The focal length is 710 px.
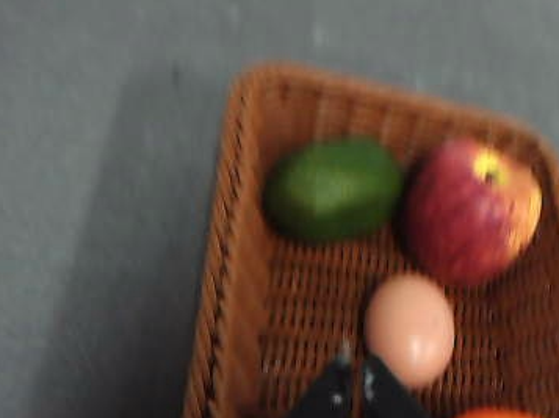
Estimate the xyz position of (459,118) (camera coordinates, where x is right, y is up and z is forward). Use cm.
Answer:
(10.6, 5.4, 41.1)

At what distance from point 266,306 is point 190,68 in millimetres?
189

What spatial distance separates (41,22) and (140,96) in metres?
0.081

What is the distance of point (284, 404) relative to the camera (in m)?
0.331

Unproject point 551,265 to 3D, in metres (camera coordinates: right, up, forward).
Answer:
(0.147, -0.031, 0.371)

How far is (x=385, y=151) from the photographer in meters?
0.380

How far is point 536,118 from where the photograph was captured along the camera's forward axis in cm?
53.7

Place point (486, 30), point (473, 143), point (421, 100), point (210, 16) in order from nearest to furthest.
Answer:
point (473, 143) → point (421, 100) → point (210, 16) → point (486, 30)

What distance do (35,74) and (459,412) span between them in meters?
0.308

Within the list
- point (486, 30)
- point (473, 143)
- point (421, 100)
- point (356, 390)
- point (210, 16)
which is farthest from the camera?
point (486, 30)

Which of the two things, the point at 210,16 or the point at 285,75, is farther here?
the point at 210,16

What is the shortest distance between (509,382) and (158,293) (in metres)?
0.187

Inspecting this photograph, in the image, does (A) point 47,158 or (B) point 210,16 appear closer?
(A) point 47,158

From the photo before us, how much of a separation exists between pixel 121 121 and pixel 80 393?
0.170 metres

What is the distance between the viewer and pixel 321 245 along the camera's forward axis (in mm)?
375

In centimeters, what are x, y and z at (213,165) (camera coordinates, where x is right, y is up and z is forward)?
(-3.8, 2.6, 42.7)

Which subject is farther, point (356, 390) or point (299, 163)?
point (299, 163)

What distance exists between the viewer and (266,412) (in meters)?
0.326

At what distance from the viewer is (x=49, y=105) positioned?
0.426 m

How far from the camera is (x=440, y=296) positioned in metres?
0.344

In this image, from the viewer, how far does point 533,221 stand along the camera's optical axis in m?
0.358

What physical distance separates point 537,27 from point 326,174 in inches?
14.75

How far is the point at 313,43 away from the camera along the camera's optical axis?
0.526m
